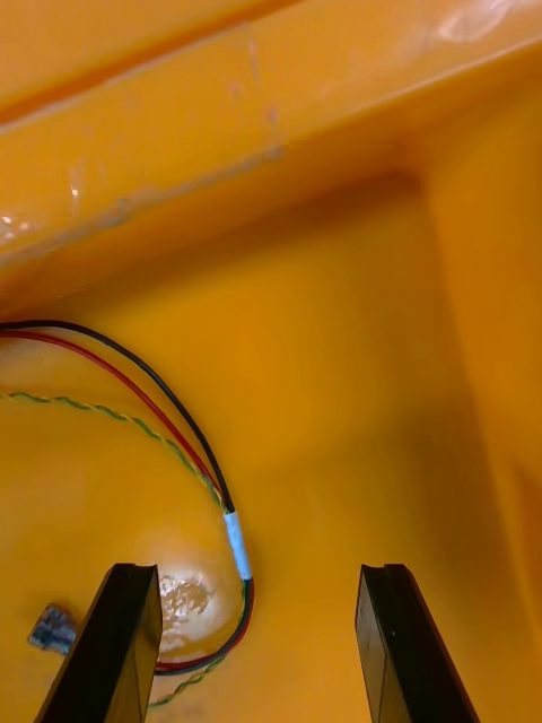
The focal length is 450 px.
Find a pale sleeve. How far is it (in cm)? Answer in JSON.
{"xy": [237, 545], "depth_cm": 14.1}
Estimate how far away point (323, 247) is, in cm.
12.2
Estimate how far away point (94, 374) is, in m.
0.13
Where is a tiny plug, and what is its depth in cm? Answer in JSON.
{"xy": [53, 629], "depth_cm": 14.8}
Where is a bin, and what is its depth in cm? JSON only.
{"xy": [339, 339], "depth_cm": 12.9}
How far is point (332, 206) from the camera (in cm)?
12.0
